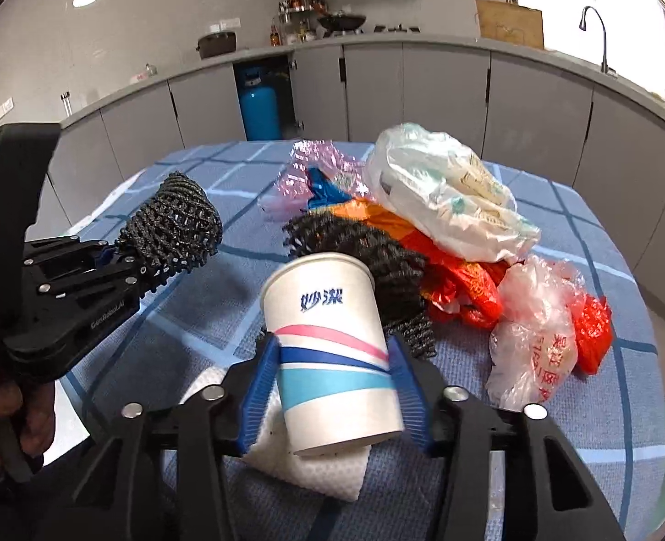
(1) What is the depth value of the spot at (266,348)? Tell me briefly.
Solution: Its depth is about 10.1cm.
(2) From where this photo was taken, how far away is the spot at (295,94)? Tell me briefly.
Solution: Estimated at 167.3cm.
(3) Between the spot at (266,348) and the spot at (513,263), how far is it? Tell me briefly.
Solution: That's roughly 15.8cm.
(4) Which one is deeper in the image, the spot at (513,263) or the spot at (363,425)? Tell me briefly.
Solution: I think the spot at (513,263).
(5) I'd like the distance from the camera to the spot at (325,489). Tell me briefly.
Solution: The camera is 11.7cm from the spot at (325,489).
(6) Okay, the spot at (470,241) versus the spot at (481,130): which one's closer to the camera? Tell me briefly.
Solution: The spot at (470,241) is the nearer one.
